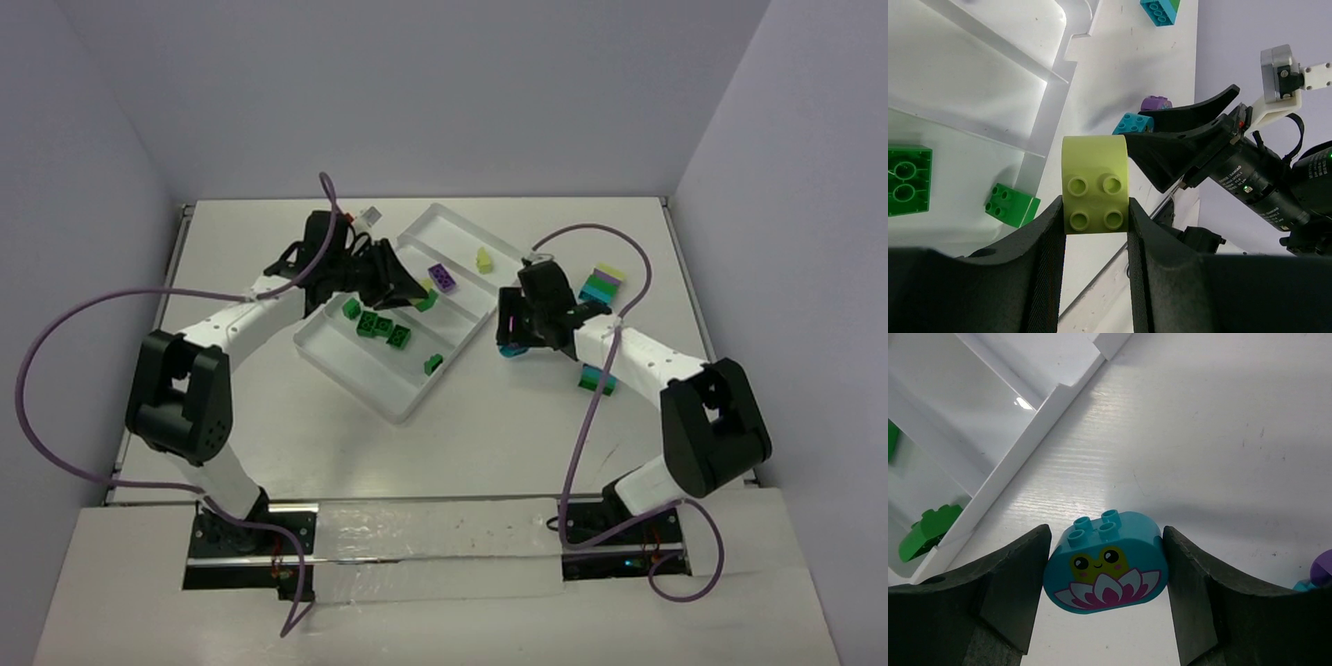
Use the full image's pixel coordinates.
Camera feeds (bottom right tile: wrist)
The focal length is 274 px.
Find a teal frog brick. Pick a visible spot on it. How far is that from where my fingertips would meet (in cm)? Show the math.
Where the fingertips would meet: at (1105, 531), depth: about 14.9 cm
Teal frog brick: at (1103, 572), depth: about 12.6 cm
Ahead = object depth - fingertip depth = 12.6 - 14.9 = -2.3 cm
Right of the fingertips: about 0.0 cm
Down from the fingertips: about 1.6 cm
Total distance = sqrt(ahead^2 + right^2 + down^2) = sqrt((-2.3)^2 + 0.0^2 + 1.6^2) = 2.8 cm
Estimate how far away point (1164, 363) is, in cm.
18.5
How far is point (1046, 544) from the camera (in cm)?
14.1
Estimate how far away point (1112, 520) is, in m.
0.140
